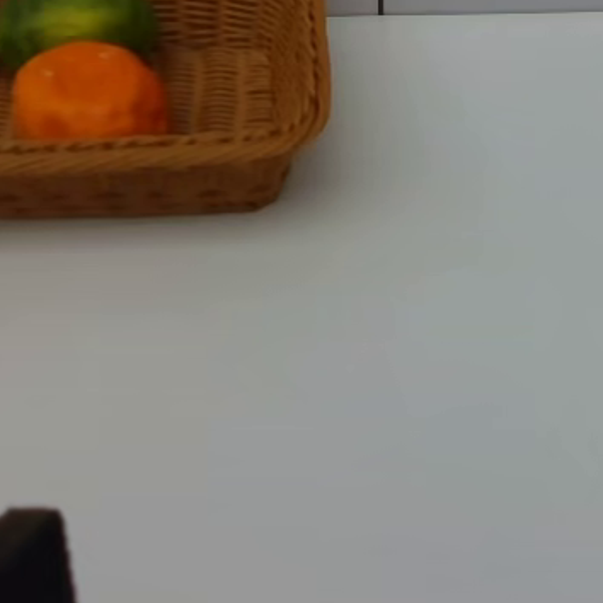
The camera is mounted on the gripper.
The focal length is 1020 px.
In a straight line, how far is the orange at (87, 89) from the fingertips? About 17.2 in from the orange at (87, 89).
